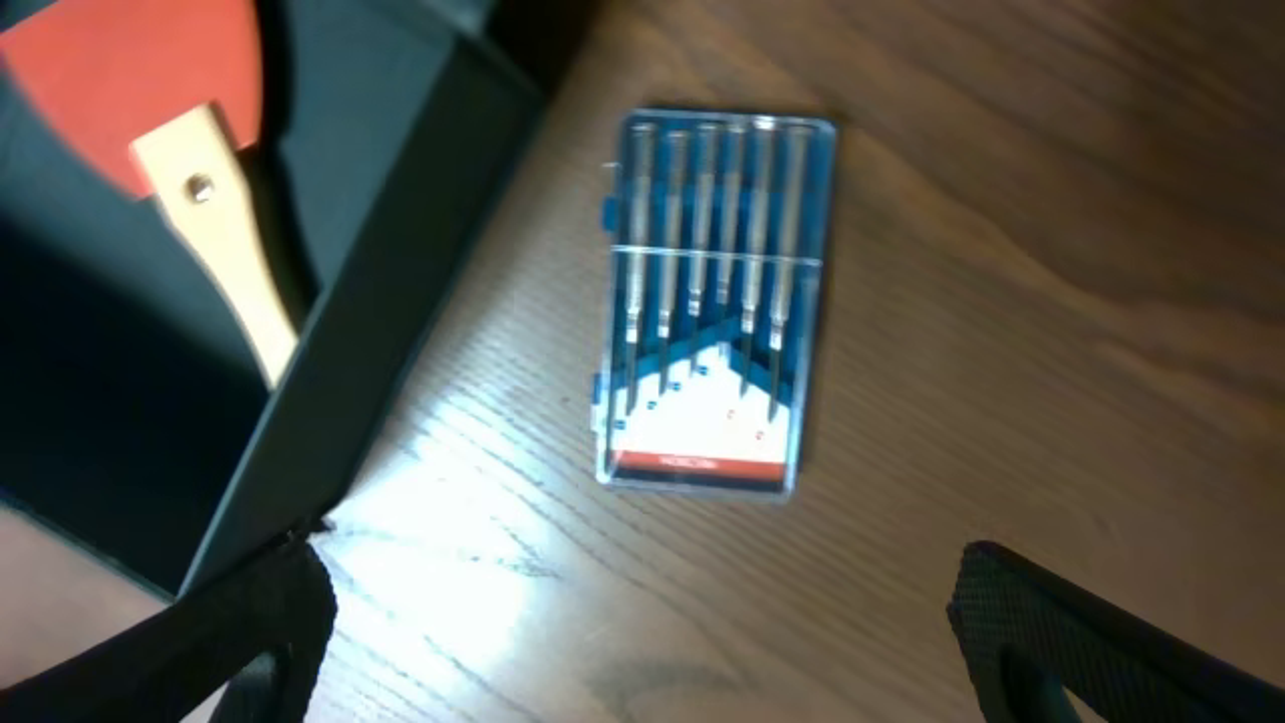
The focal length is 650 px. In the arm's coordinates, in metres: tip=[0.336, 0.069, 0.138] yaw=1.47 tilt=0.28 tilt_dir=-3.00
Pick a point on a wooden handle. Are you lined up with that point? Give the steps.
Wooden handle: pixel (185, 157)
Going straight down, the gripper lands at: (667, 391)
Gap right in the image ≈ -0.170 m
Gap up in the image ≈ 0.084 m
Image right, in the arm's axes = (cos(yaw), sin(yaw)) = (cos(1.47), sin(1.47)) = (0.101, 0.995)
Image up, in the arm's axes = (-sin(yaw), cos(yaw)) = (-0.995, 0.101)
Move = gap right × image right + gap up × image up = -0.170 × (0.101, 0.995) + 0.084 × (-0.995, 0.101) = (-0.101, -0.161) m
Target = tip + move = (0.336, 0.069) + (-0.101, -0.161) = (0.235, -0.092) m
Distance to move = √((-0.101)² + (-0.161)²) = 0.190 m
Lined up (within 0.02 m)? 0.190 ≥ 0.02, so no
